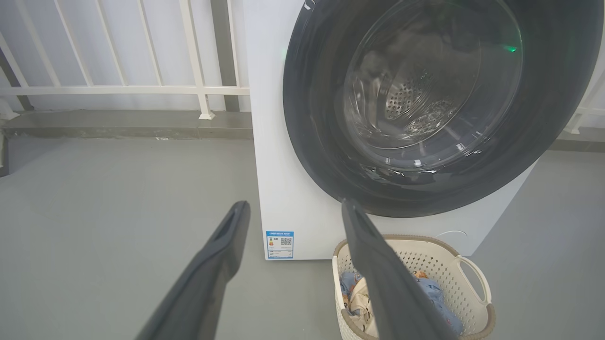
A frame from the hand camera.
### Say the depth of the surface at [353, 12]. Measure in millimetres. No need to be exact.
315 mm or so.

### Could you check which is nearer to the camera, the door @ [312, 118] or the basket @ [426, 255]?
The door, by the look of it.

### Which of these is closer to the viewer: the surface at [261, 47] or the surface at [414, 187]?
The surface at [261, 47] is closer.

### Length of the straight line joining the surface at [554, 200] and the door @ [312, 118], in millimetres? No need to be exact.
I get 1131 mm.

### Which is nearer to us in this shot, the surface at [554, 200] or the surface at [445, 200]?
The surface at [445, 200] is nearer.

